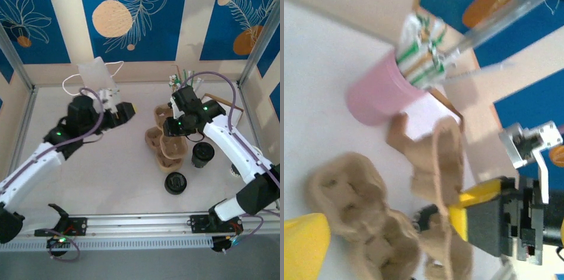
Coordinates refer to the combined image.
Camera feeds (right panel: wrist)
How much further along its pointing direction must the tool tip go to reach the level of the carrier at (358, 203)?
8.5 in in the pointing direction.
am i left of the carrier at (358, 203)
no
